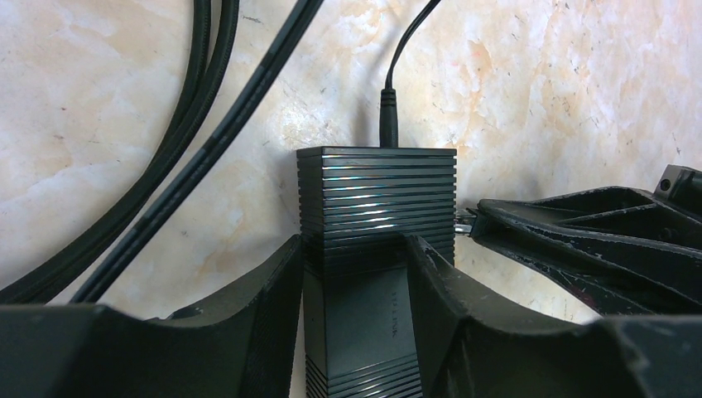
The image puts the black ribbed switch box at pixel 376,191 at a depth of 6 in.
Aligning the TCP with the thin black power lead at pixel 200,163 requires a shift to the left.
